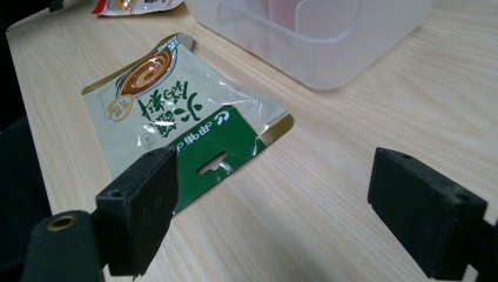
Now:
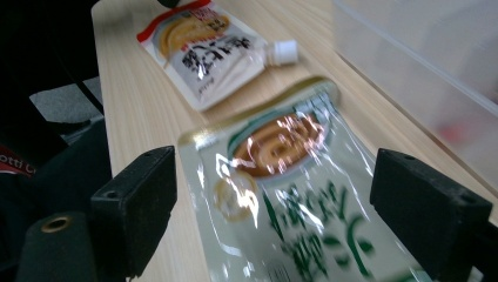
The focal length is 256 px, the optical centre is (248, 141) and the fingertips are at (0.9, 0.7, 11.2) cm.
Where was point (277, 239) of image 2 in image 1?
[147, 121]
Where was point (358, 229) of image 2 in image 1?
[194, 99]
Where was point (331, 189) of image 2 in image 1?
[179, 85]
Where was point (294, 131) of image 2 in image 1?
[157, 61]
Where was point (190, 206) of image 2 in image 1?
[92, 125]
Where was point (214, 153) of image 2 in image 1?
[107, 91]
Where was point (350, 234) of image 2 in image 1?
[189, 103]
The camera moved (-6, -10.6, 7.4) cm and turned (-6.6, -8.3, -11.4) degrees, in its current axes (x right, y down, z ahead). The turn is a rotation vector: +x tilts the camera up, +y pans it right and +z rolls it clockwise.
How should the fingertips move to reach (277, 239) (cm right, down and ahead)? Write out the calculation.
Match in image 1: (147, 121)
Lens distortion: small
Without the rotation = (147, 121) rotated by (6.6, 8.3, 11.4) degrees = (195, 77)
Shift in y = 77 - 239 = -162 px
Pixels from centre = 77 - 141 = -64 px
Depth = (focal length * move down - pixels from centre * move ahead) / shift = (256 * (-10.6) - (-64) * 7.4) / (-162) = (-2713.6 - (-473.6)) / (-162) = -2240 / (-162) = 13.8 cm
Right of the camera = (x - centre x) * depth / focal length = (277 - 248) * 13.8 / 256 = 1.6 cm
Down from the camera = (y - centre y) * depth / focal length = (239 - 141) * 13.8 / 256 = 5.3 cm
Offset = (right, down, depth) - fingertips = (1.6, 5.3, 13.8) - (0.9, 0.7, 11.2) = (0.7, 4.6, 2.6) cm
Would closing now pinch that exact spot? no
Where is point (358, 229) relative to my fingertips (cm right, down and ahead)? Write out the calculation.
Match in image 1: (194, 99)
Lens distortion: small
Without the rotation = (194, 99) rotated by (6.6, 8.3, 11.4) degrees = (243, 63)
Shift in y = 63 - 229 = -166 px
Pixels from centre = 63 - 141 = -78 px
Depth = (focal length * move down - pixels from centre * move ahead) / shift = (256 * (-10.6) - (-78) * 7.4) / (-166) = (-2713.6 - (-577.2)) / (-166) = -2136.4 / (-166) = 12.9 cm
Right of the camera = (x - centre x) * depth / focal length = (358 - 248) * 12.9 / 256 = 5.5 cm
Down from the camera = (y - centre y) * depth / focal length = (229 - 141) * 12.9 / 256 = 4.4 cm
Offset = (right, down, depth) - fingertips = (5.5, 4.4, 12.9) - (0.9, 0.7, 11.2) = (4.6, 3.7, 1.7) cm
Would closing now pinch that exact spot? no
